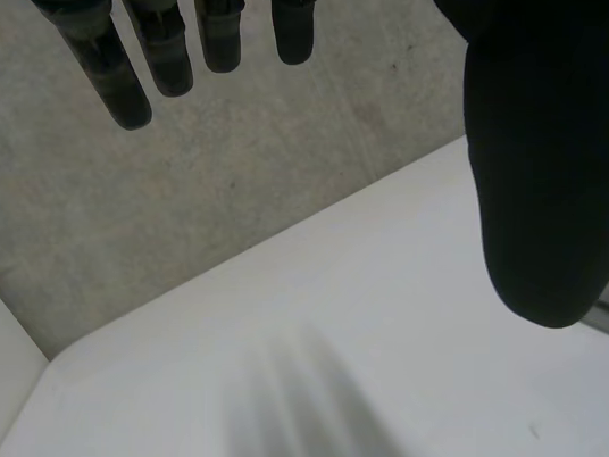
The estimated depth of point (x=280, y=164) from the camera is 68.1 centimetres.
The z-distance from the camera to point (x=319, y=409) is 29.9 centimetres.
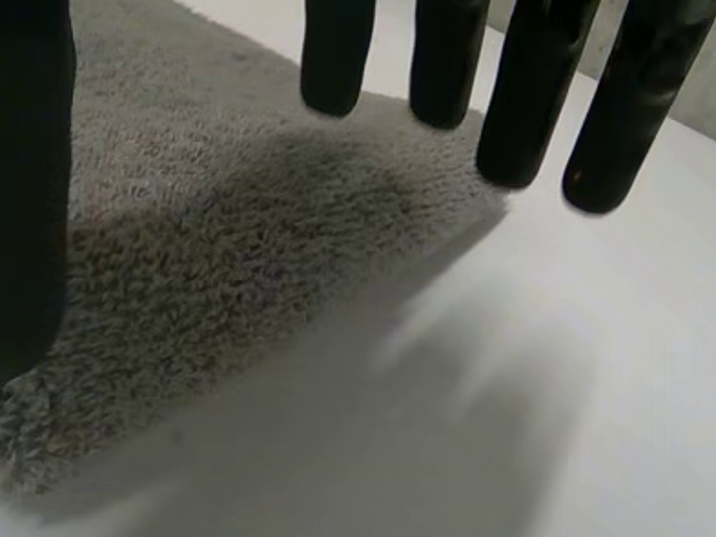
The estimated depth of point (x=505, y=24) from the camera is 67.2 centimetres.
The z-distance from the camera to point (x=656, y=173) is 50.2 centimetres.
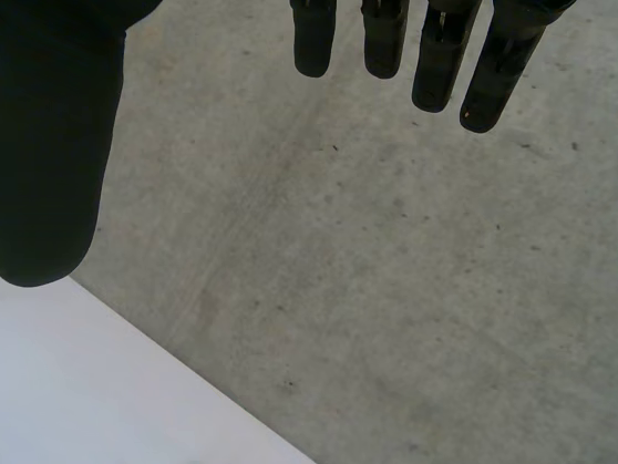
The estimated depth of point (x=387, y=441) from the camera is 65.1 centimetres.
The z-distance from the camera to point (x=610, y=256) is 59.8 centimetres.
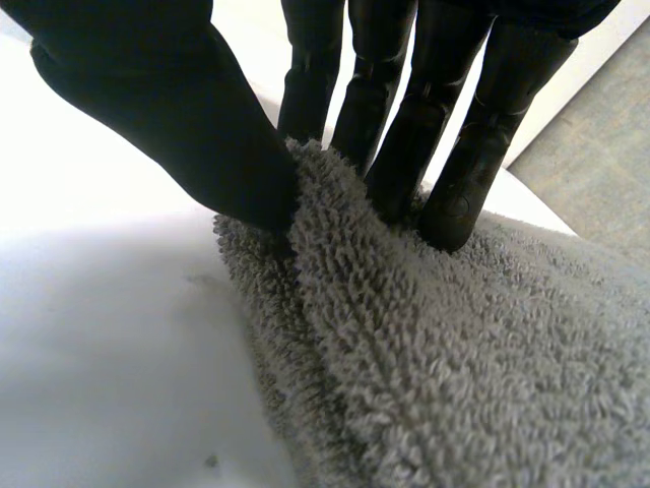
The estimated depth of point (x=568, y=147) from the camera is 75.4 centimetres.
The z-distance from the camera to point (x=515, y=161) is 83.4 centimetres.
